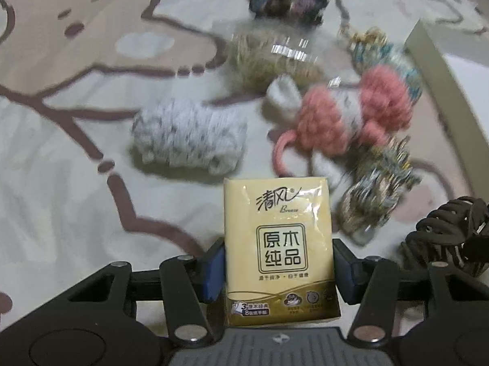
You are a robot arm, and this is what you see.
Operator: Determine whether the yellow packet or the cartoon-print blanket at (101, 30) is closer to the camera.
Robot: yellow packet
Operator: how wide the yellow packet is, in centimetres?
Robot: 5
